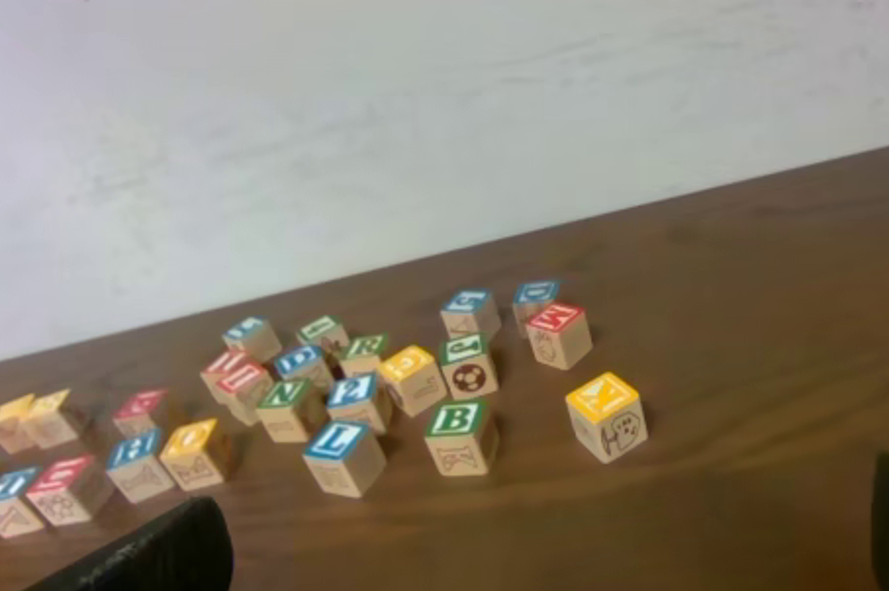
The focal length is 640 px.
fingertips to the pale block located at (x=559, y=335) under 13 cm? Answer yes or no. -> No.
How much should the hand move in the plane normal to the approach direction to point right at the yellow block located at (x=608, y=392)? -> 3.5 cm right / 10.1 cm down.
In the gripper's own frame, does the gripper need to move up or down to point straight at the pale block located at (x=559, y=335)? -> Down.
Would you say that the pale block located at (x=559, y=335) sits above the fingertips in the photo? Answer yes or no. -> Yes.
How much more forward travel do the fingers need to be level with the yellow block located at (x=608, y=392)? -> 21.6 cm.
